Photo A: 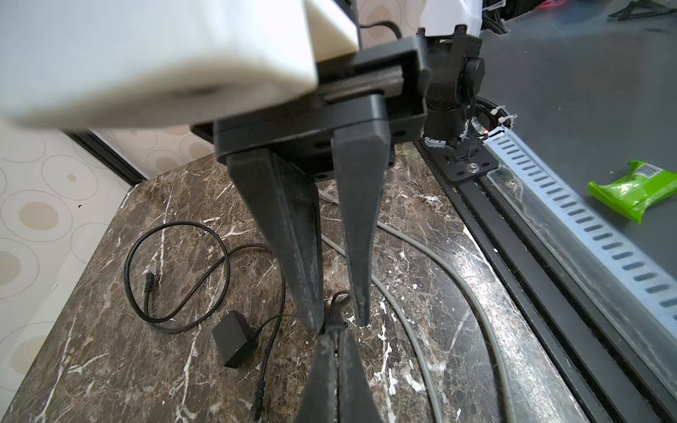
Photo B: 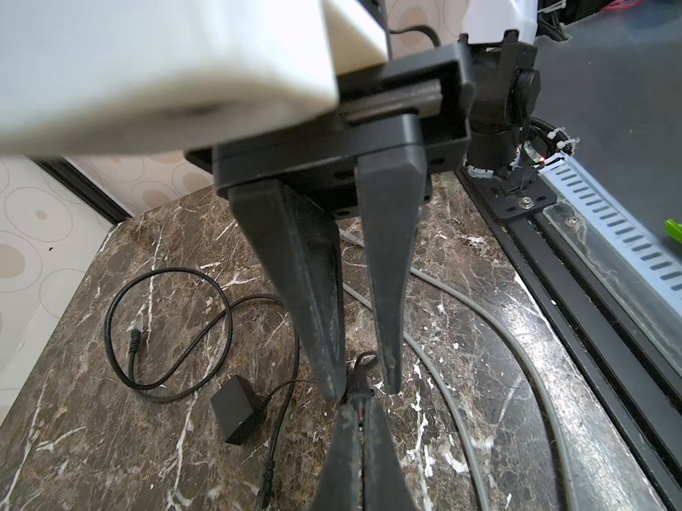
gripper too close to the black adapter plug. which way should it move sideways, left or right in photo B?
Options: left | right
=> right
